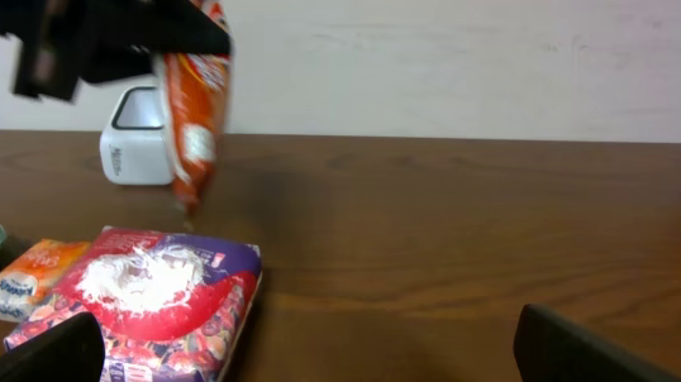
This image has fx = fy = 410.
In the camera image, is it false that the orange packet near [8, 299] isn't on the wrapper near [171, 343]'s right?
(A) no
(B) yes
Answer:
A
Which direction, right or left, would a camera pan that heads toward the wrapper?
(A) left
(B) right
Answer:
A
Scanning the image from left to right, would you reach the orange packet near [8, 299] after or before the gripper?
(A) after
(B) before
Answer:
B
